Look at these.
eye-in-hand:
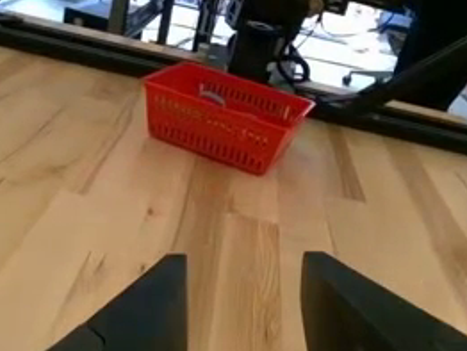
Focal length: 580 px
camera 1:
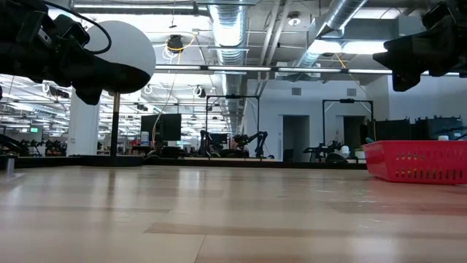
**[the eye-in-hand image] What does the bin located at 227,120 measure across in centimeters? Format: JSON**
{"answer_cm": 14.8}

